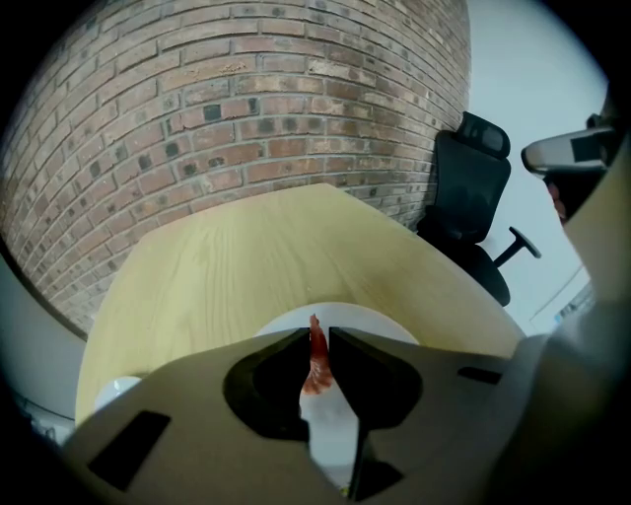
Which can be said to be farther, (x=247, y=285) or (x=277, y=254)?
(x=277, y=254)

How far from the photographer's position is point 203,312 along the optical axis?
0.135 meters

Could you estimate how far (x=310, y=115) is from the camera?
326 millimetres

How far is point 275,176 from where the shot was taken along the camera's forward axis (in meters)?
0.401

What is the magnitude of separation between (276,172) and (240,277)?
35.1cm

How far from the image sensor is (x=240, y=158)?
329mm

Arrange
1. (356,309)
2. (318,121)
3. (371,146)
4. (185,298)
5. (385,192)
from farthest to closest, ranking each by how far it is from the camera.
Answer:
(385,192) > (371,146) > (318,121) > (185,298) > (356,309)

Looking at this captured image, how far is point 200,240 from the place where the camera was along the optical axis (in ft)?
0.795

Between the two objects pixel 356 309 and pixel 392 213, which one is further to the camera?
pixel 392 213

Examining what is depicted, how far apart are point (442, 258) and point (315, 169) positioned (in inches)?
16.71

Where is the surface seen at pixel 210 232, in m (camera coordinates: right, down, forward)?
(-0.217, -0.044, 0.260)

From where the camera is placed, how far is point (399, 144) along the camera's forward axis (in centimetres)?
48.9

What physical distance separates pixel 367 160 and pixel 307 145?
0.243 metres

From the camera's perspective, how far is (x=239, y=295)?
0.502ft

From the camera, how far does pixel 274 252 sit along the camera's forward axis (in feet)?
0.681

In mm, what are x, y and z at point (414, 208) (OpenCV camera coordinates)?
(595, -281, 801)

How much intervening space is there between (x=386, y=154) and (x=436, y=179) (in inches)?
20.15

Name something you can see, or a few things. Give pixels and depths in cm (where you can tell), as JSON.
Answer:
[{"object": "red-orange shrimp", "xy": [318, 363]}, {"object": "white plate", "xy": [375, 323], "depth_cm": 11.5}]
